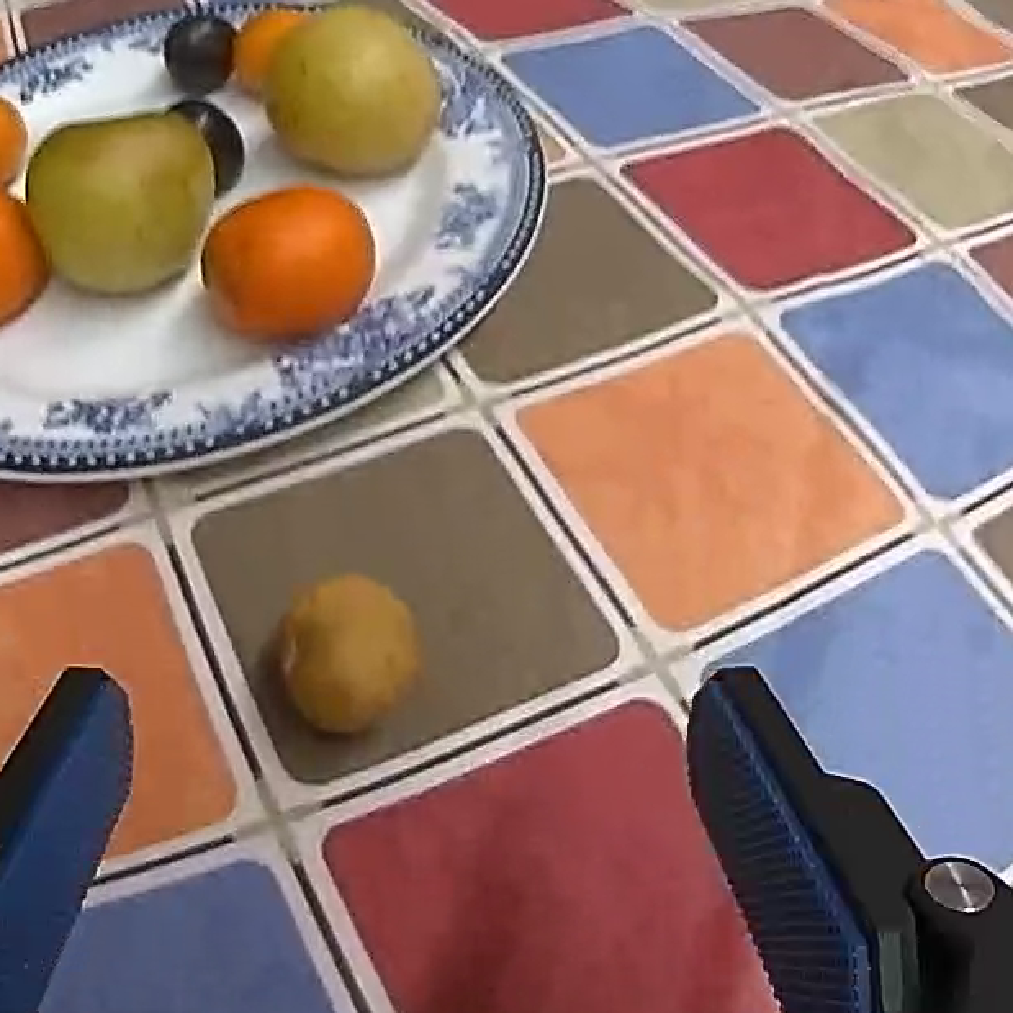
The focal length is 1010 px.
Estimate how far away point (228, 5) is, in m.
0.351
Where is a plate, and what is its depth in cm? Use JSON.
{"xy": [99, 387], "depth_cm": 23.5}
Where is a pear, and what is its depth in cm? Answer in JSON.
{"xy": [117, 195], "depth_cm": 23.2}
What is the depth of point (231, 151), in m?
0.280
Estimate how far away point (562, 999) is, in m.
0.144
